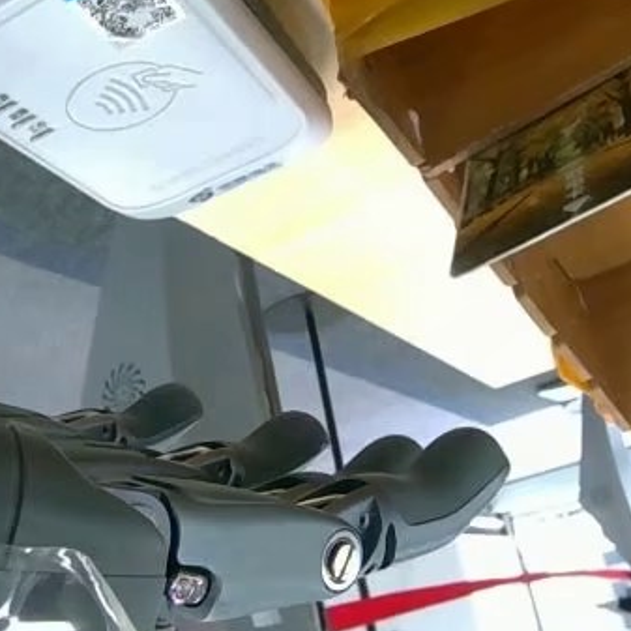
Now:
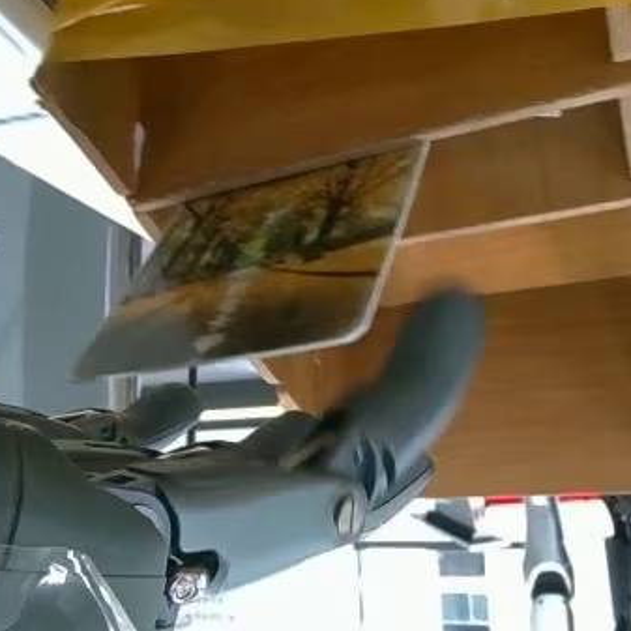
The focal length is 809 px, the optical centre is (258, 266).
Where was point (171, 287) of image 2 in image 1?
[504, 200]
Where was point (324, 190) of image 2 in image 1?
[607, 97]
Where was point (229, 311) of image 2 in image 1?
[579, 185]
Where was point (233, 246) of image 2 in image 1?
[545, 157]
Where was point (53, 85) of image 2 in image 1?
[356, 79]
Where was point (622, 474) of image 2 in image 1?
out of view
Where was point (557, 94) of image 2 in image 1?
out of view
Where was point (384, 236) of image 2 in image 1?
out of view
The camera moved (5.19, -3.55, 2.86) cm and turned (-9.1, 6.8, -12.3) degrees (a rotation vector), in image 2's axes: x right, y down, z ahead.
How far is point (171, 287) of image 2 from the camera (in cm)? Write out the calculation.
Same point in image 1: (504, 200)
Lens distortion: small
Corrected for the turn = (504, 200) rotated by (9.1, -6.8, 12.3) degrees = (429, 117)
Shift in x = 429 - 171 = 258 px
Pixels from centre = 429 - 258 = 171 px
Depth = (focal length * move right - pixels from centre * move ahead) / shift = (809 * 5.19 - 171 * 2.86) / 258 = (4198.71 - 489.06) / 258 = 3709.65 / 258 = 14.4 cm
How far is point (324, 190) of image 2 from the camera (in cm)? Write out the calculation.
Same point in image 1: (607, 97)
Lens distortion: small
Corrected for the turn = (607, 97) rotated by (9.1, -6.8, 12.3) degrees = (551, 39)
Shift in x = 551 - 324 = 227 px
Pixels from centre = 551 - 258 = 293 px
Depth = (focal length * move right - pixels from centre * move ahead) / shift = (809 * 5.19 - 293 * 2.86) / 227 = (4198.71 - 837.98) / 227 = 3360.73 / 227 = 14.8 cm
